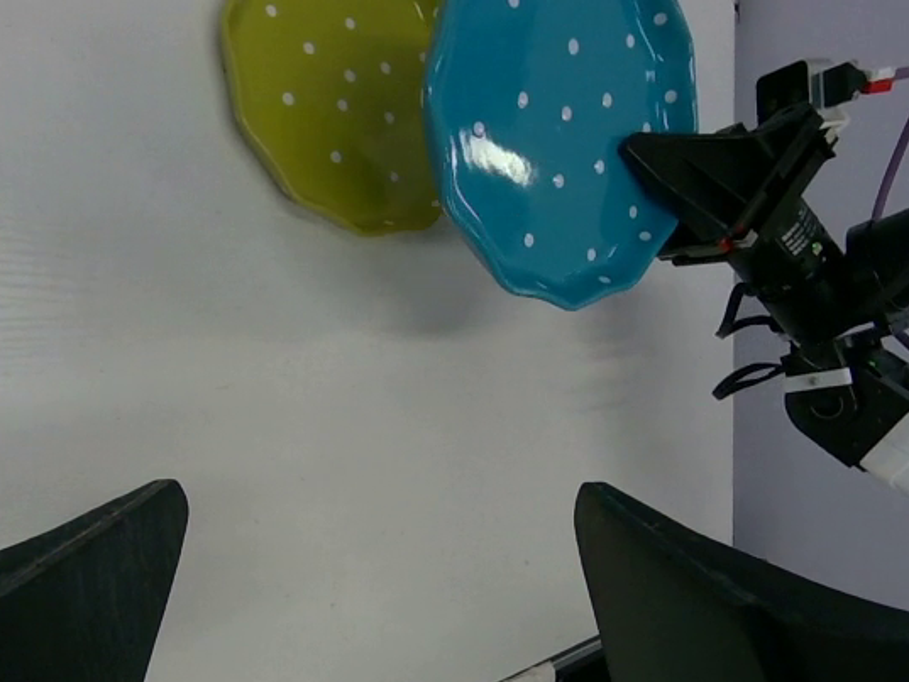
lateral gap to the plate at (x=540, y=85): 7.2 cm to the right
the plate at (x=540, y=85) depth estimate: 32.9 cm
